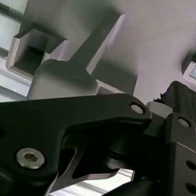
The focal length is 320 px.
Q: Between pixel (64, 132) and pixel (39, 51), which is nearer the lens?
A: pixel (64, 132)
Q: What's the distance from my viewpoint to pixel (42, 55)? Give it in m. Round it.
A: 0.29 m
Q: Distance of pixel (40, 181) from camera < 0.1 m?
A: yes
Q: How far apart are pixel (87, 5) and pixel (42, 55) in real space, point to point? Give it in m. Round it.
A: 0.06 m
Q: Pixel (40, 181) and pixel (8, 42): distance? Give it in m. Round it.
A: 0.25 m
